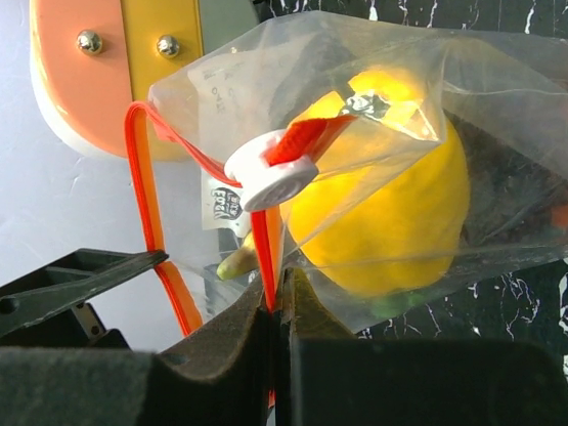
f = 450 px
The spot at (36, 305) and the spot at (59, 131): which one is nearer to the camera?
[A] the spot at (36, 305) [B] the spot at (59, 131)
=> [A] the spot at (36, 305)
The spot at (8, 252) and the spot at (456, 205): which one is nearer to the camera?
[A] the spot at (456, 205) [B] the spot at (8, 252)
=> [A] the spot at (456, 205)
The spot at (444, 172) and the spot at (68, 230): which one is nearer to the camera?
[A] the spot at (444, 172) [B] the spot at (68, 230)
=> [A] the spot at (444, 172)
What's the depth to the spot at (35, 223)?
[A] 66.6cm [B] 32.3cm [C] 7.6cm [D] 15.6cm
=> [A] 66.6cm
distance from the spot at (456, 205) to the spot at (444, 172) (cm)?
=> 1.9cm
So how far is the spot at (59, 131) from the spot at (35, 223)?
[A] 57.4cm [B] 26.4cm
=> [B] 26.4cm
